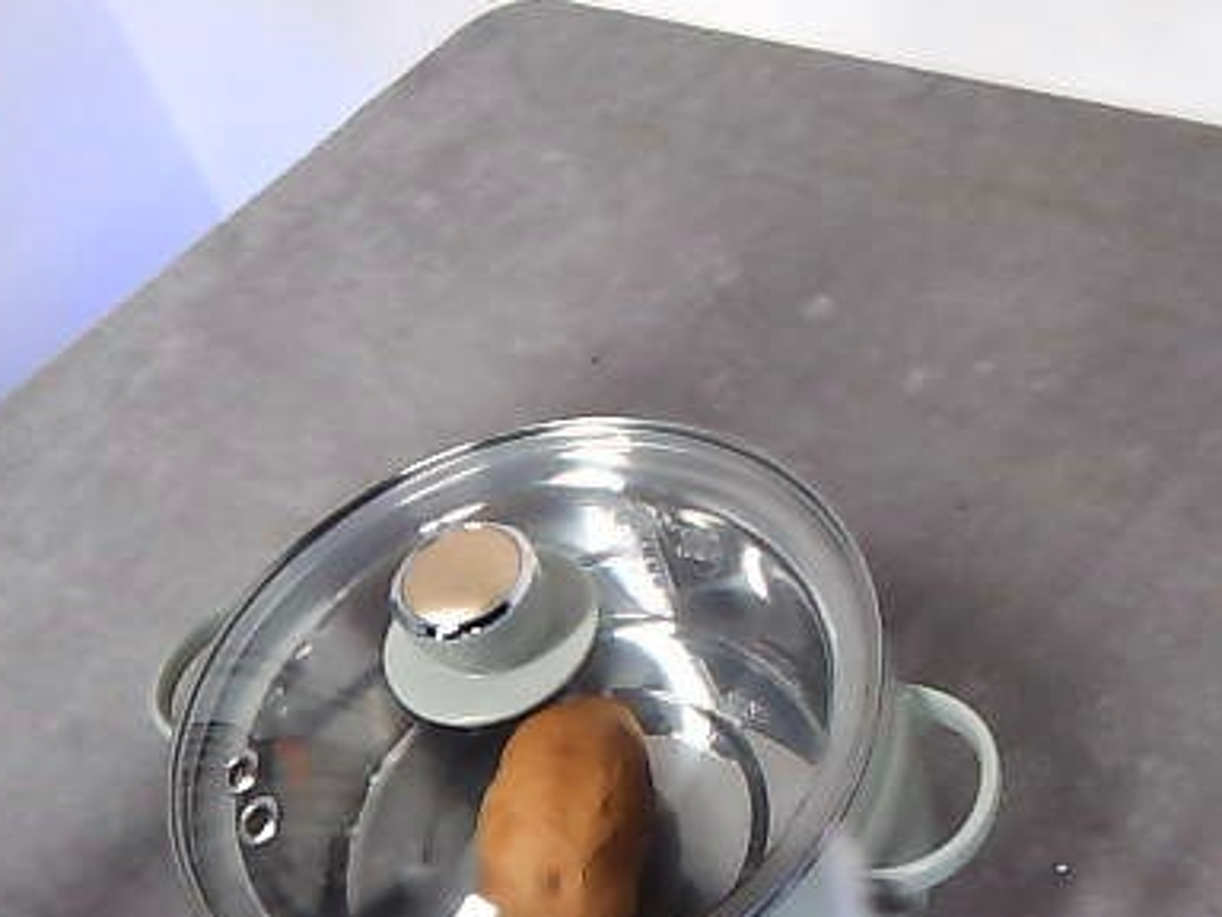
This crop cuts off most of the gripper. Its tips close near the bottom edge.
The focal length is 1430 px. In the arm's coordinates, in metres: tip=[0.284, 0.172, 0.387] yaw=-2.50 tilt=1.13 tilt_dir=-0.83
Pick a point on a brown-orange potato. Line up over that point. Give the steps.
Brown-orange potato: at (564, 829)
Spot straight below the gripper: below the image
Error right in the image: about -0.075 m
Error up in the image: about 0.196 m
Image right, in the arm's axes = (cos(yaw), sin(yaw)) = (cos(-2.50), sin(-2.50)) = (-0.801, -0.598)
Image up, in the arm's axes = (-sin(yaw), cos(yaw)) = (0.598, -0.801)
Move = error right * image right + error up * image up = -0.075 * (-0.801, -0.598) + 0.196 * (0.598, -0.801) = (0.177, -0.112) m
Target = tip + move = (0.284, 0.172) + (0.177, -0.112) = (0.461, 0.060) m
Length of the move = sqrt(0.177^2 + (-0.112)^2) = 0.209 m
Lined up to begin with (within 0.02 m)? 0.209 >= 0.02, so no
